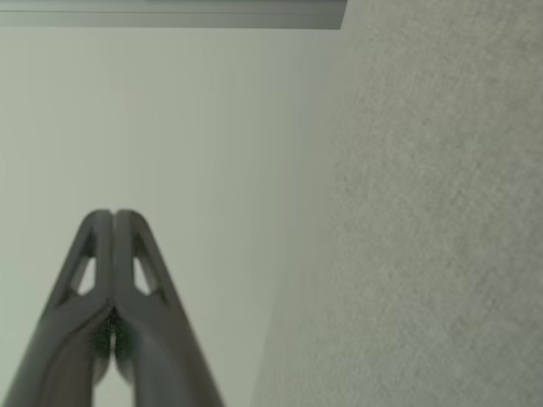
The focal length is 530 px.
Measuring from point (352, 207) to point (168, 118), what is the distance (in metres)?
0.440

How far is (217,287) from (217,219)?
148 mm

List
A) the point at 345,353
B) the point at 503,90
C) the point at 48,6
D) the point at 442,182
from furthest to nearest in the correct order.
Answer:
1. the point at 48,6
2. the point at 345,353
3. the point at 442,182
4. the point at 503,90

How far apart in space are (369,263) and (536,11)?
6.03 inches

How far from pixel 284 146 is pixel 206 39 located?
196 mm

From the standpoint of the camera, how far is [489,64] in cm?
22.2

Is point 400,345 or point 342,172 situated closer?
point 400,345

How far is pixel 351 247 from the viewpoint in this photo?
1.106ft

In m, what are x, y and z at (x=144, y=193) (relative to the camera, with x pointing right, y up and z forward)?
(-0.189, 0.015, 0.783)

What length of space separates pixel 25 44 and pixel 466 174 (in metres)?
0.575

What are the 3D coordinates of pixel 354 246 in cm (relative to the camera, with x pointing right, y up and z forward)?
(4.6, -2.5, 33.4)

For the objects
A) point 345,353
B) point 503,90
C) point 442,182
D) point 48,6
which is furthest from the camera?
point 48,6

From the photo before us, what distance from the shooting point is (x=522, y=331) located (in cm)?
20.3

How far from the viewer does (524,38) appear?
20.5cm

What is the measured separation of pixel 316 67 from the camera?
0.720 m

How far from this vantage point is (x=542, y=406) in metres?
0.195

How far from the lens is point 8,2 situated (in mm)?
584

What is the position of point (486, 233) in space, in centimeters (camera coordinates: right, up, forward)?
(7.6, -1.1, 22.2)

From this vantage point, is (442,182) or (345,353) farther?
(345,353)

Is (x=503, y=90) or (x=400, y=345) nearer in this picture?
(x=503, y=90)

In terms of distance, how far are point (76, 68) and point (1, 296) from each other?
0.457 meters

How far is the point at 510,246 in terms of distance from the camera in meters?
0.210

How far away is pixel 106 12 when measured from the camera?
0.619 m
